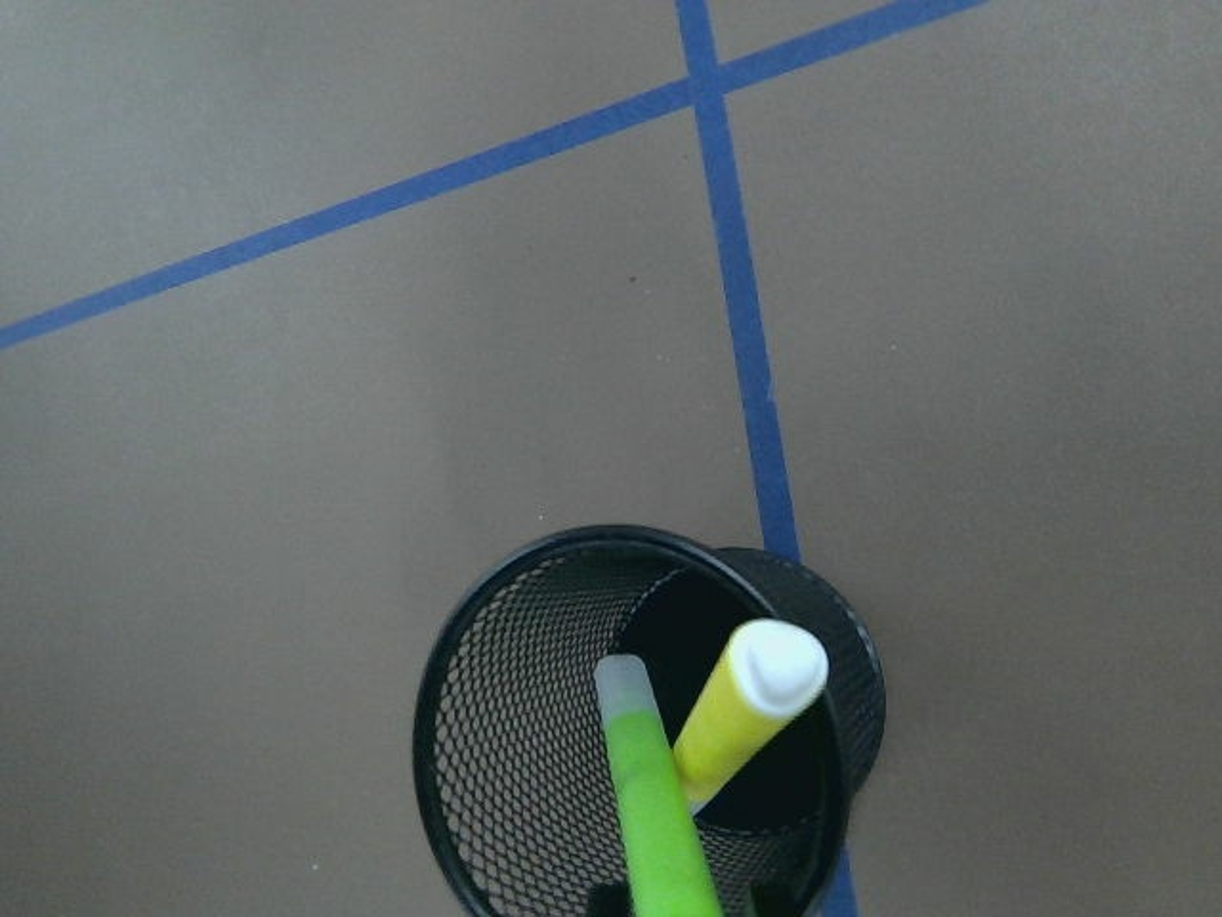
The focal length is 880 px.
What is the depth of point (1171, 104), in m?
0.23
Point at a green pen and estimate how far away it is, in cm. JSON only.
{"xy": [657, 812], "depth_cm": 16.4}
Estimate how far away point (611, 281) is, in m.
0.29
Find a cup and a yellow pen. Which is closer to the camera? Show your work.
Cup: pixel (489, 765), depth: about 21.0 cm
Yellow pen: pixel (749, 709), depth: about 13.4 cm
Compare the depths: 13.4 < 21.0
Answer: yellow pen
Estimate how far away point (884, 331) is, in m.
0.25
